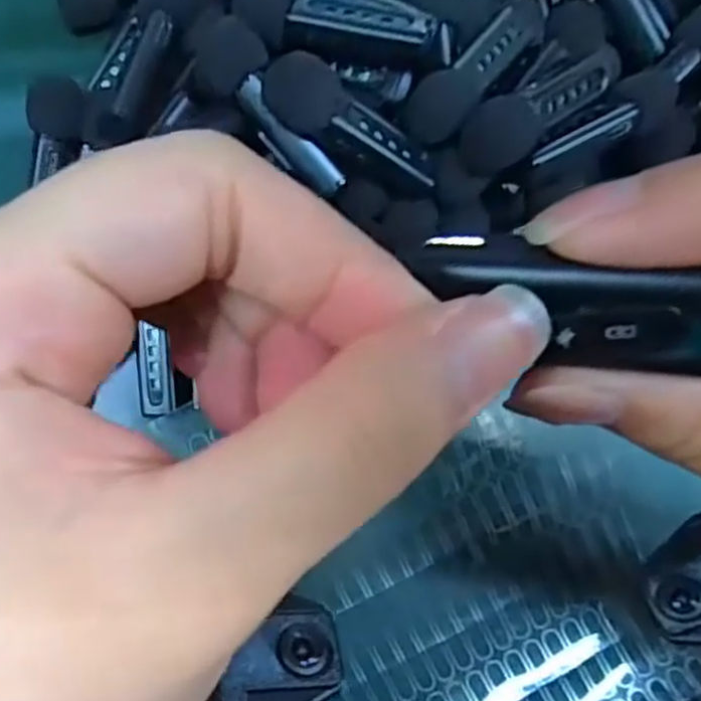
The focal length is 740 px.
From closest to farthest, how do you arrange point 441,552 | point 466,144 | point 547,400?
1. point 547,400
2. point 466,144
3. point 441,552

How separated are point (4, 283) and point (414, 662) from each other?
0.272 m

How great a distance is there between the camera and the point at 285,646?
0.456 ft

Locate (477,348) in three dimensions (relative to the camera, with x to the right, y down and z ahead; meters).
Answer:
(0.014, 0.000, 0.090)

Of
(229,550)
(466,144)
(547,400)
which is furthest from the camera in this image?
(466,144)

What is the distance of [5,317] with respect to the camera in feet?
0.234

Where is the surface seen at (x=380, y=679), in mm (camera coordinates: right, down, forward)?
(12, 135, 295)

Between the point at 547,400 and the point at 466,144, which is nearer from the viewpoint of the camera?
the point at 547,400

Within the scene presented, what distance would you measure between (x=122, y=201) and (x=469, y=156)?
0.188 metres

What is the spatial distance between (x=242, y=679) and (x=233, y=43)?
0.626 feet

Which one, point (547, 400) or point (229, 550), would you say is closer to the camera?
point (229, 550)

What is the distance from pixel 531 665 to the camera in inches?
12.19

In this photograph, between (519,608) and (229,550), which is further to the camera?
(519,608)

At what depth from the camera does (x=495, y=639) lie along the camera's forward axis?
0.309m

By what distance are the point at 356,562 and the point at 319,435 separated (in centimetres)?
22.4

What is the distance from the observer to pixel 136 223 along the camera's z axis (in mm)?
81

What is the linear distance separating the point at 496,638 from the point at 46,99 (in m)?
0.269

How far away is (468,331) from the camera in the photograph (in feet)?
0.294

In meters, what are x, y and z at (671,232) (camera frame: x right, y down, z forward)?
(0.034, -0.012, 0.092)

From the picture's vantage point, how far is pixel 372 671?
0.966 ft

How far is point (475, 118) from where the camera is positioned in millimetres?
249

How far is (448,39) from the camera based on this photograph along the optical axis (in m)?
0.280

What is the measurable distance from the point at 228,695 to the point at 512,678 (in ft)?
0.697
